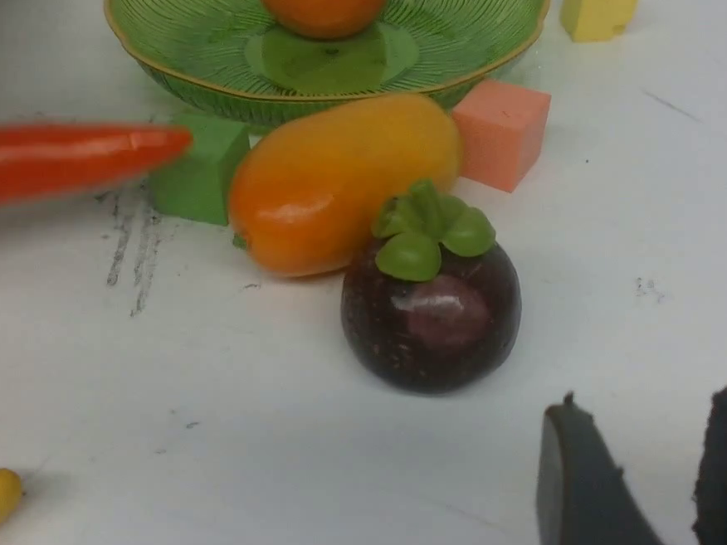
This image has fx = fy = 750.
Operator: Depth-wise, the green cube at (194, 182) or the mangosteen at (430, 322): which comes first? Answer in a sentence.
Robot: The nearer one is the mangosteen.
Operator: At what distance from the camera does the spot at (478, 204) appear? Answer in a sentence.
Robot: It's about 35.6 centimeters away.
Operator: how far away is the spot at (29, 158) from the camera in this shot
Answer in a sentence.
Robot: It's about 27.4 centimeters away.
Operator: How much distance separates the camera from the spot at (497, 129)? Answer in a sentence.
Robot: The camera is 33.9 centimeters from the spot at (497, 129).
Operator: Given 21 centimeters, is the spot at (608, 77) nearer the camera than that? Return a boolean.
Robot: false
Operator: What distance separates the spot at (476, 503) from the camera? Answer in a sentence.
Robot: It's about 24.1 centimeters away.
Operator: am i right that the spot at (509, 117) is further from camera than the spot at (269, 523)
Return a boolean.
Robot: true
